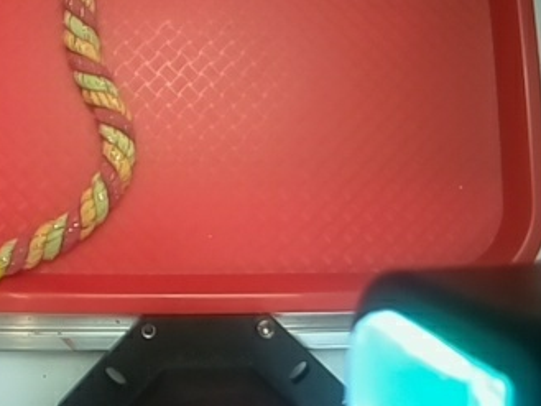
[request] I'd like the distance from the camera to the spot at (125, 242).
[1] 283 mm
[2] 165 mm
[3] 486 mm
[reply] [1]
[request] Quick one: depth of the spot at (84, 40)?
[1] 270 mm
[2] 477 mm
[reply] [1]
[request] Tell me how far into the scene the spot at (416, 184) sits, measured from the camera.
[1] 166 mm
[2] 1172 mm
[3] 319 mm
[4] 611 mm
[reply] [3]
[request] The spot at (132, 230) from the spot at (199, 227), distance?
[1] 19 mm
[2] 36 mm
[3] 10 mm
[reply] [2]
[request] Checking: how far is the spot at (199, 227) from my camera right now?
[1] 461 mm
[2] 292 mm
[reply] [2]
